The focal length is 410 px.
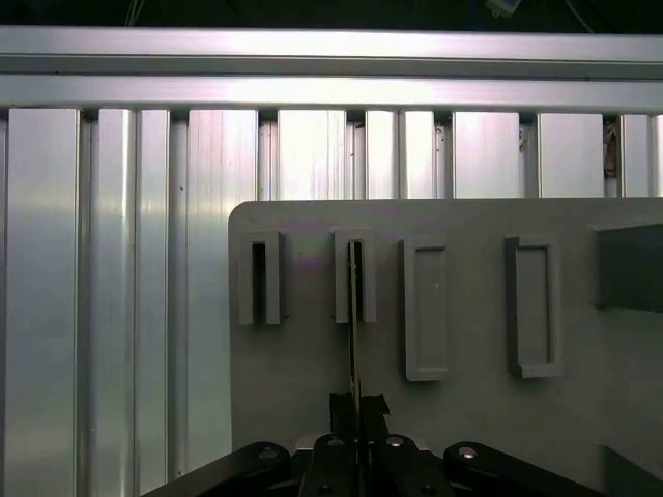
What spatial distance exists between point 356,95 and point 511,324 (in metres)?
0.122

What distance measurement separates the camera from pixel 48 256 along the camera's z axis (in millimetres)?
181

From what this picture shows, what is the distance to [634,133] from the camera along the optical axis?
0.619 feet

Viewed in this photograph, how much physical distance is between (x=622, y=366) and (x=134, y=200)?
0.756 ft

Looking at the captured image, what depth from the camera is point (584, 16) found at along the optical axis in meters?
1.108

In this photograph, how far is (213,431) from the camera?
0.593 feet

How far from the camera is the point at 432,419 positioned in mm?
176

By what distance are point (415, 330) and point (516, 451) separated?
71 millimetres

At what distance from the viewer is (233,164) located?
184mm

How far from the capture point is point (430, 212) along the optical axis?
17.7 cm

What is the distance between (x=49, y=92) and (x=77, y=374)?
5.01 inches

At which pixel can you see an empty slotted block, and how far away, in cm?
[259, 278], 16.3 cm

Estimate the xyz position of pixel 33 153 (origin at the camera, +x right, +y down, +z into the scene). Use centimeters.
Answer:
(-13.4, -4.5, 18.2)

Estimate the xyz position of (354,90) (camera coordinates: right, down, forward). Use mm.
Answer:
(11, -75, 187)

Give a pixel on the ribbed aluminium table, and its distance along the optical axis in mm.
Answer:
[104, 311], 182 mm

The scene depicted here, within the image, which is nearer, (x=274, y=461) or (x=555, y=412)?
(x=274, y=461)

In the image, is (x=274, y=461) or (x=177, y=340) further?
(x=177, y=340)

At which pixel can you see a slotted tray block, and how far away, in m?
[341, 278], 0.163 m

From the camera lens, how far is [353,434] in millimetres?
123
